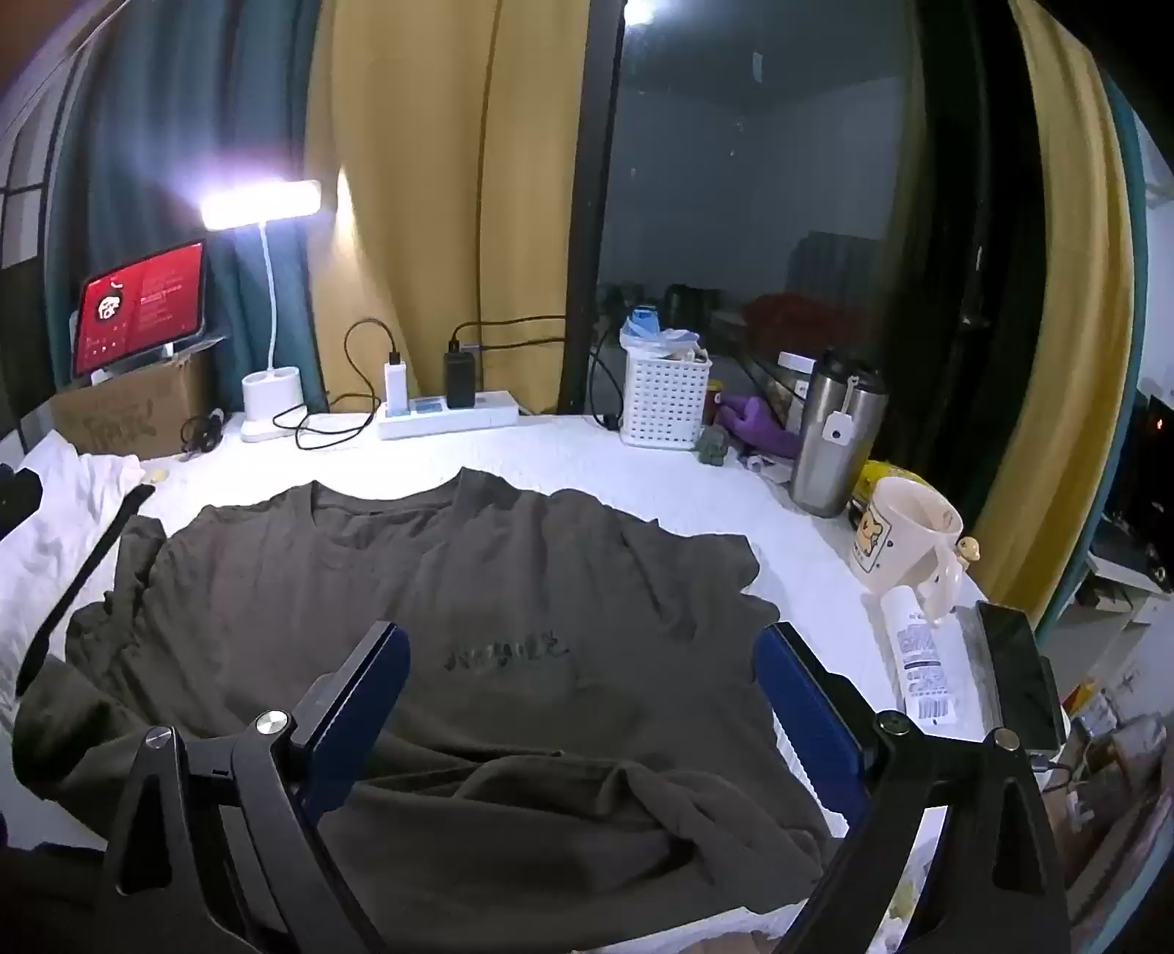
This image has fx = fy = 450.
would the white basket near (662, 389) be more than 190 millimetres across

no

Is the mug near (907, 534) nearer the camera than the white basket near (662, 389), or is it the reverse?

the mug

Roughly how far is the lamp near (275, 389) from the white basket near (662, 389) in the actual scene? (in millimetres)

524 millimetres

